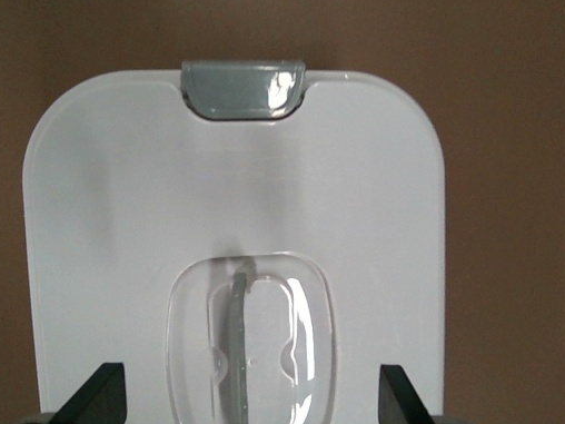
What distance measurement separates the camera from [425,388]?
0.259m

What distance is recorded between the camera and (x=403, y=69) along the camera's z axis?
401mm

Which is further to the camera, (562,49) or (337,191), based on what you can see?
(562,49)

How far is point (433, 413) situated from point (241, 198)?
177mm

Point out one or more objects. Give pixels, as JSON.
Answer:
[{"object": "clear recessed handle", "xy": [249, 371]}]

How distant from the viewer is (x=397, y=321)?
0.832 ft

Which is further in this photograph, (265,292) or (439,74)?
(439,74)

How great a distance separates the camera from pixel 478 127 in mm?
416

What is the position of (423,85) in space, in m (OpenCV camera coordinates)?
(0.131, -0.118, 0.405)

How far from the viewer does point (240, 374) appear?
24.1 cm

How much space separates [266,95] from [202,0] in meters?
0.195

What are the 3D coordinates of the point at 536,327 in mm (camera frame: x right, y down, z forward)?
(262, 119, 439)

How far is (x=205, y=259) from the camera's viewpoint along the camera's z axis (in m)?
0.235

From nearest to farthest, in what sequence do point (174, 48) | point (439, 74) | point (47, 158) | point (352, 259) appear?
point (47, 158) < point (352, 259) < point (174, 48) < point (439, 74)

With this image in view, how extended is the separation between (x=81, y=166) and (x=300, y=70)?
0.123m

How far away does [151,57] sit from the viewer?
36.4cm

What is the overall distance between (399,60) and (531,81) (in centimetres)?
13.6

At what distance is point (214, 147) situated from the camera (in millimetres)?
229
